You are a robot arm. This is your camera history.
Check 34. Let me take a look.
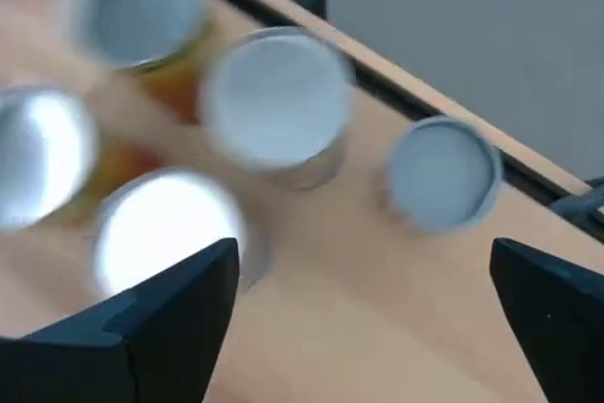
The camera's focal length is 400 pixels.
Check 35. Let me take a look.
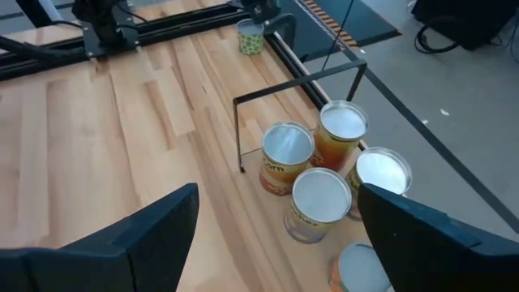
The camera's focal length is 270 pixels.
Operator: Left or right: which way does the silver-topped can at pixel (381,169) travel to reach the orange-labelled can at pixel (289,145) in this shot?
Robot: left
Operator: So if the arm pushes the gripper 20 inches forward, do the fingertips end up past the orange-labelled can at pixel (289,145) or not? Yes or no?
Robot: Yes.
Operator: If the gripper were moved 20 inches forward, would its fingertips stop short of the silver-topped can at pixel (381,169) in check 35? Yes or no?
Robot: No.
